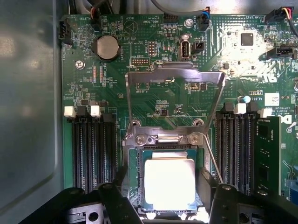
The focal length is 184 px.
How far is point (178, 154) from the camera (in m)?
0.15
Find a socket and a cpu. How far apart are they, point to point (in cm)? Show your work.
Socket: pixel (141, 173), depth ~ 15.7 cm
Cpu: pixel (170, 184), depth ~ 15.3 cm
Difference across the image ~ 2.6 cm
Depth difference = 15.7 - 15.3 = 0.4 cm
Distance = sqrt(difference across the image**2 + depth difference**2) = sqrt(2.6**2 + 0.4**2) = 2.6 cm
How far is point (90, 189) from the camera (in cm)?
15.9
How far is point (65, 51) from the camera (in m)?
0.16
